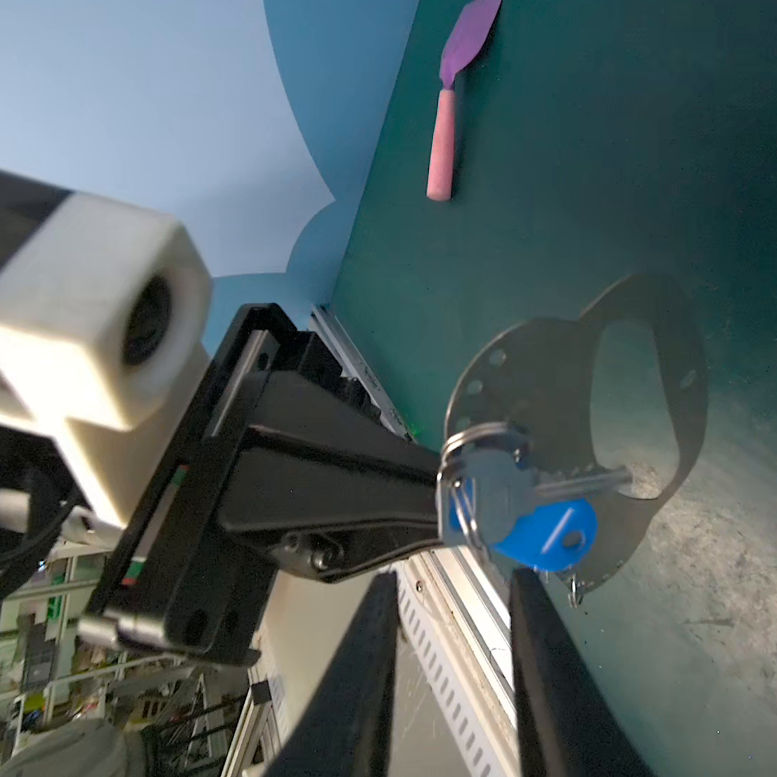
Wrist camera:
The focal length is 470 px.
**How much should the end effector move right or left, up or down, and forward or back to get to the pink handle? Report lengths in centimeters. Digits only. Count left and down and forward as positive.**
0.2, -1.7, 44.7

